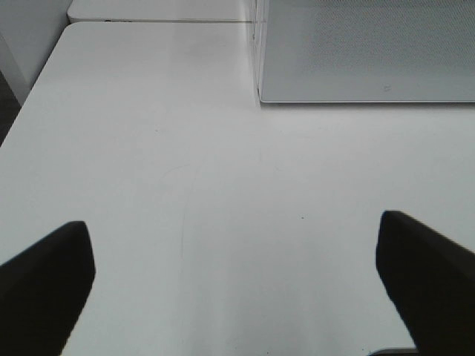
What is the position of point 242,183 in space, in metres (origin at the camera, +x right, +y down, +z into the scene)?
(0.008, 0.027, 0.450)

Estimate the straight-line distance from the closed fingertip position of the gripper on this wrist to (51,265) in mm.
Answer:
54

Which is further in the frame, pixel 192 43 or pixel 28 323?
pixel 192 43

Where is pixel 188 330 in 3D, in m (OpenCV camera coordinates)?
(-0.044, 0.157, 0.341)

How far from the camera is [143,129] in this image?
50.8 centimetres

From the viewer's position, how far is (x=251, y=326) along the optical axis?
0.344 m

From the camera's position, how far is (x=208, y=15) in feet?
2.300

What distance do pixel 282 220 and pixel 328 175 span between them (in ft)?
0.296

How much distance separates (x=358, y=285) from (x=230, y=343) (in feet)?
0.455

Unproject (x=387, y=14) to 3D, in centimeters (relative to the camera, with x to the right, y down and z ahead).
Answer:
(17.5, -17.1, 42.8)

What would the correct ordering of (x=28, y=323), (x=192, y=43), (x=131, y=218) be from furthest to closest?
(x=192, y=43) > (x=131, y=218) > (x=28, y=323)

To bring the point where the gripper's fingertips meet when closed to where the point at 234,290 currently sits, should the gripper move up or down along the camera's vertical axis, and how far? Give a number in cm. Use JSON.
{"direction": "down", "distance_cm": 9.6}

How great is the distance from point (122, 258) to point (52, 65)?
1.246 feet

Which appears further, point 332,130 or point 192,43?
point 192,43

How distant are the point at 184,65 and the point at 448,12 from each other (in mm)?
374

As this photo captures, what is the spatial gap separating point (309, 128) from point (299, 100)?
1.77 inches

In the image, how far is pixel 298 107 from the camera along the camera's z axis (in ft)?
1.770

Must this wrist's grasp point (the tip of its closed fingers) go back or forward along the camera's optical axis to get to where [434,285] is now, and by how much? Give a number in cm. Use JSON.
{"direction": "back", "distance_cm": 2.8}

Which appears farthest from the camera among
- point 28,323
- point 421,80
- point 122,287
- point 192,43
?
point 192,43

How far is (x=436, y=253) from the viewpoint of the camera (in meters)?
0.091

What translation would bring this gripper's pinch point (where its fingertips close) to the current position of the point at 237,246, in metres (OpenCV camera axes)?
(0.001, 0.060, 0.275)

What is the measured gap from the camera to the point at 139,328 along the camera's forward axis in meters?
0.342

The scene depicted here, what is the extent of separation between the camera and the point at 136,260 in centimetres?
38.5

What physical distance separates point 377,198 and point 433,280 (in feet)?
1.194

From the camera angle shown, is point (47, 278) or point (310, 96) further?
point (310, 96)

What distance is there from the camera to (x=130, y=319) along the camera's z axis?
34.7 cm

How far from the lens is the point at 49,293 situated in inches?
3.77
